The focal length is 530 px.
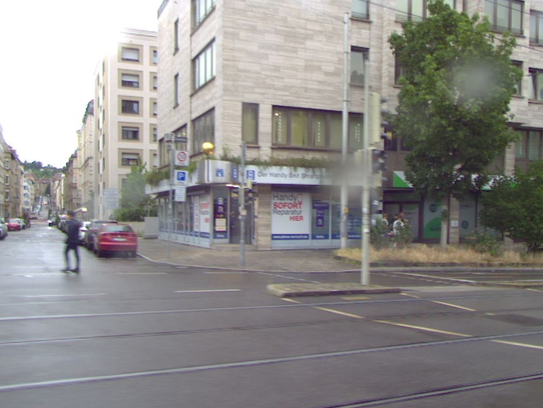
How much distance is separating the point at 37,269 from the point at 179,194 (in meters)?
6.69

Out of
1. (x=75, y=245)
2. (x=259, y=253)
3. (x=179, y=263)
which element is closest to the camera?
(x=75, y=245)

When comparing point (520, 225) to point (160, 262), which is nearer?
point (160, 262)

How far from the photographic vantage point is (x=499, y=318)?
30.0 ft

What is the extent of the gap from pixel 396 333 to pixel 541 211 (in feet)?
62.6

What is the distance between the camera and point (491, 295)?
1189 centimetres

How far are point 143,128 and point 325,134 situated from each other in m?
36.4

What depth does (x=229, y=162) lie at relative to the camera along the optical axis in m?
22.8

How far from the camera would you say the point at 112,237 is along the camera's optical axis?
21.8 metres

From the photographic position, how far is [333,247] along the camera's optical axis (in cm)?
2609

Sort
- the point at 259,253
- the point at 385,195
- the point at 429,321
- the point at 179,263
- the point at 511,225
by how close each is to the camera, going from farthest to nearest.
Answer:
the point at 385,195
the point at 511,225
the point at 259,253
the point at 179,263
the point at 429,321

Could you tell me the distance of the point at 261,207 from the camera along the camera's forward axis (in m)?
24.5

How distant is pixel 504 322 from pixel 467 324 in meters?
0.79

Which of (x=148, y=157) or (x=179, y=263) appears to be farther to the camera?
(x=148, y=157)

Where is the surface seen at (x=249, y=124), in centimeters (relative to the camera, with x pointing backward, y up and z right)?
(-2483, 355, -104)

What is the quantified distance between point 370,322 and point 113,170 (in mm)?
52098

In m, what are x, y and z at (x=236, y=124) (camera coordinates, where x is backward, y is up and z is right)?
(-24.01, 3.46, -1.61)

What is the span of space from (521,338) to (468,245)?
17553 mm

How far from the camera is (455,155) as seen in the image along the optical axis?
22.1 metres

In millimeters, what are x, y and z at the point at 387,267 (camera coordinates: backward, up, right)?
(-20226, -2337, 4402)

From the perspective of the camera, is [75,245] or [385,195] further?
[385,195]

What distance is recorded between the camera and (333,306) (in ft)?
31.5

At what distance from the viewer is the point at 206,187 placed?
2549 cm
